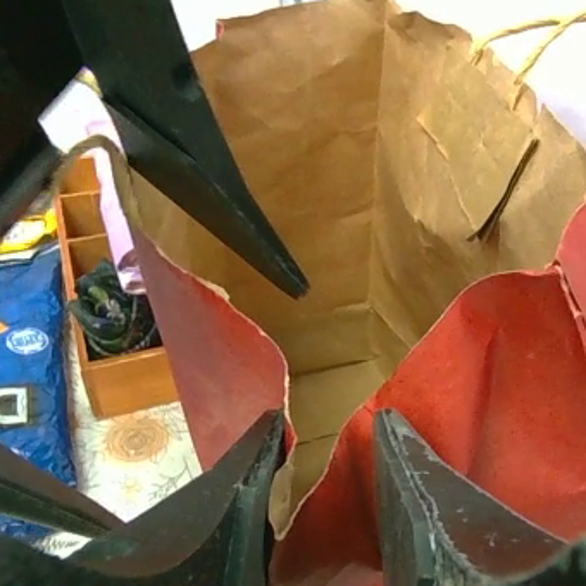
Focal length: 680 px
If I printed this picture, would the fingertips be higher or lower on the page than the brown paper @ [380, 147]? lower
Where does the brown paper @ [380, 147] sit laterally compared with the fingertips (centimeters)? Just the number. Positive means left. -2.7
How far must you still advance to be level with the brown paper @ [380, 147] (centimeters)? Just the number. 25.9
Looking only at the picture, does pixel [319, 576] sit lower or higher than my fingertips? lower
